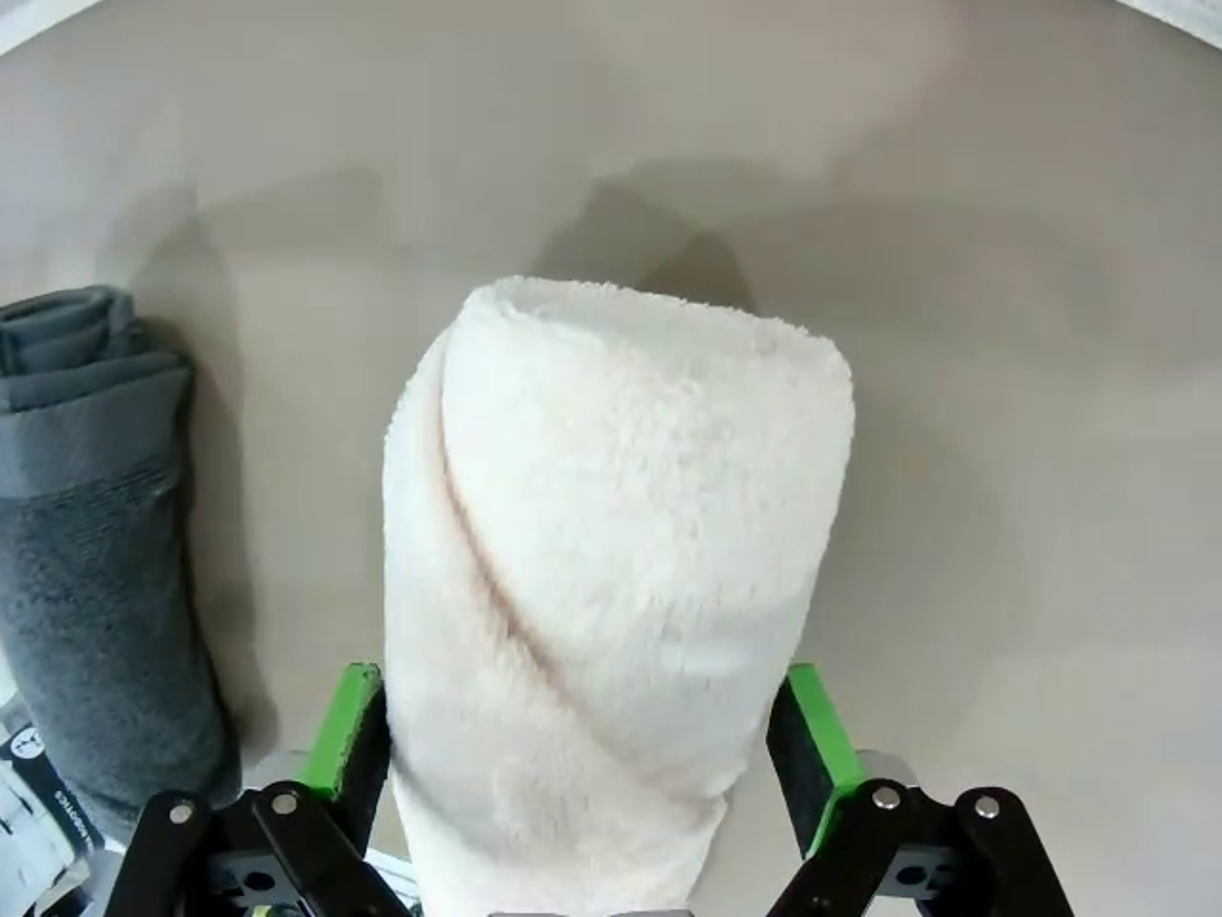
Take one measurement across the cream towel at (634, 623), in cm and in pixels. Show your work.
Actual span ≈ 6.3 cm
Endpoints: (384, 572), (793, 656)
Span in pixels = √((793 − 384)² + (656 − 572)²) = 418 px
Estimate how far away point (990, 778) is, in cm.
16.8
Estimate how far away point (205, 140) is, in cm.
15.7
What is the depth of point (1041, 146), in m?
0.108
